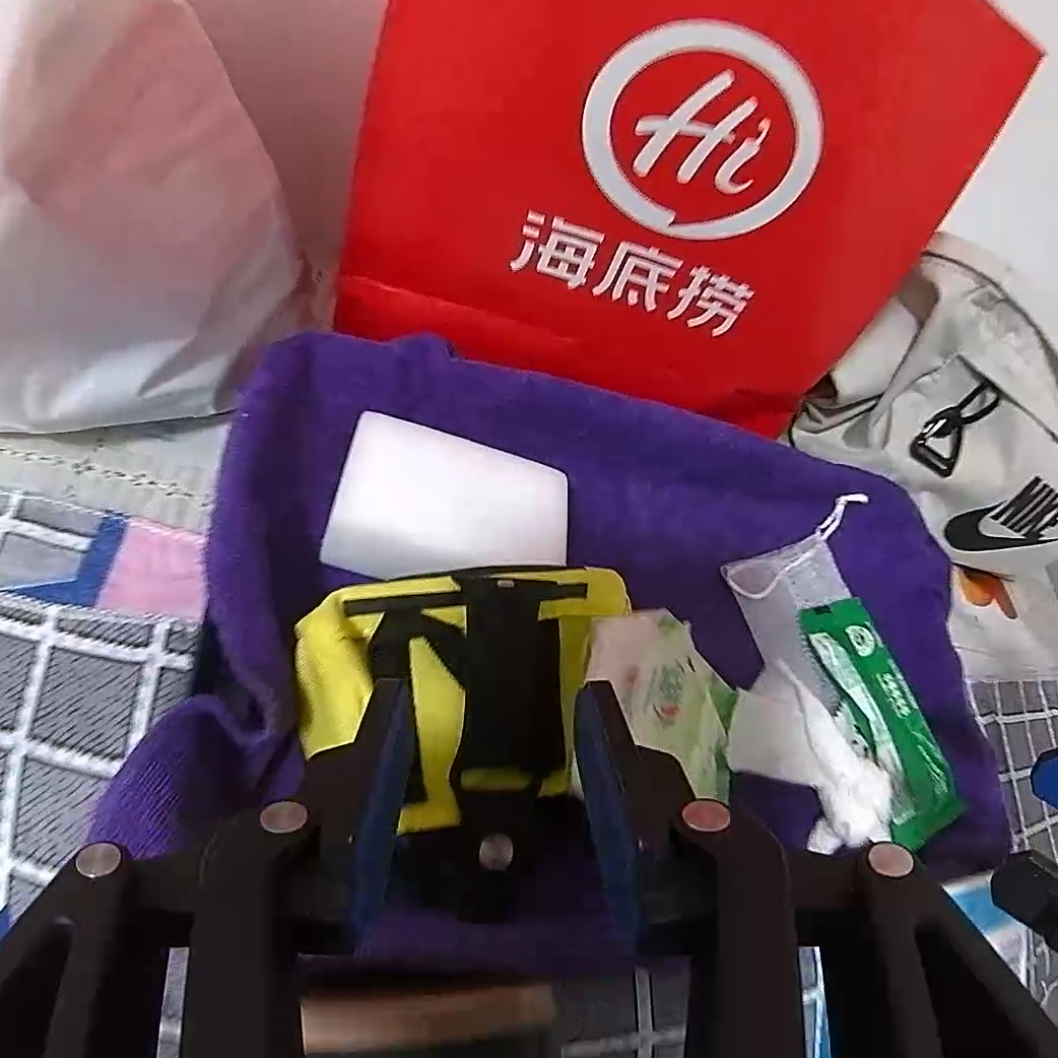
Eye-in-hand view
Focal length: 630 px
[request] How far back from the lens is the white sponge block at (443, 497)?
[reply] 8.1 inches from the camera.
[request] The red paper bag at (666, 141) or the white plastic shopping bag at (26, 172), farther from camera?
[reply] The red paper bag is deeper.
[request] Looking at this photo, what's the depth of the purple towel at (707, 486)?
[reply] Around 11.3 inches.
